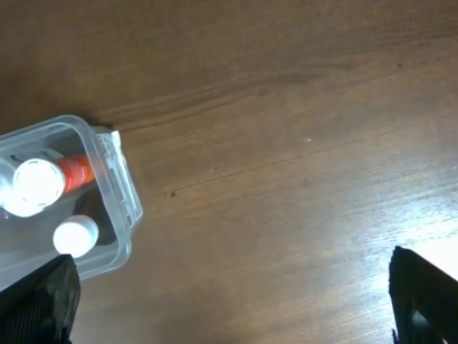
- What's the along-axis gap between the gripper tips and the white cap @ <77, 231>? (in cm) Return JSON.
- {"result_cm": 15.7}
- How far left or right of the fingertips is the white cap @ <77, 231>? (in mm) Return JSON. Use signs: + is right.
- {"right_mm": -112}
